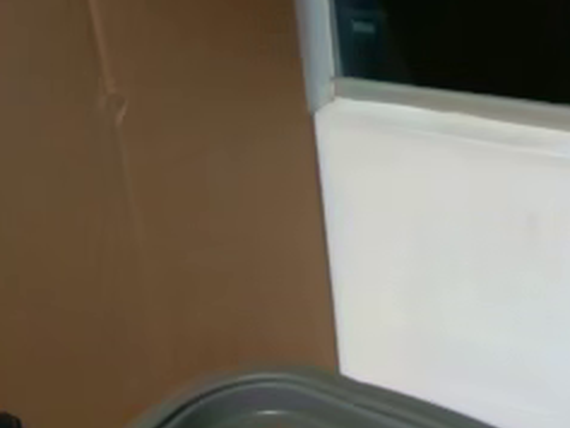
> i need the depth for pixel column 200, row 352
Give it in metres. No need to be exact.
Pixel column 200, row 352 has a depth from the camera of 0.74 m.
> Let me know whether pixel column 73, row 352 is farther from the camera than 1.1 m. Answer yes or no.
No.
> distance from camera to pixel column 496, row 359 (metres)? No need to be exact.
In this image, the depth of pixel column 496, row 359 is roughly 0.75 m.
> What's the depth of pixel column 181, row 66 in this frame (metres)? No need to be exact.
Pixel column 181, row 66 sits 0.66 m from the camera.
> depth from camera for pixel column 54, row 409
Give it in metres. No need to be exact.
The picture puts pixel column 54, row 409 at a depth of 0.64 m.
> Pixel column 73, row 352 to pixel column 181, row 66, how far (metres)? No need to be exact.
The direct distance between pixel column 73, row 352 and pixel column 181, row 66 works out to 0.24 m.
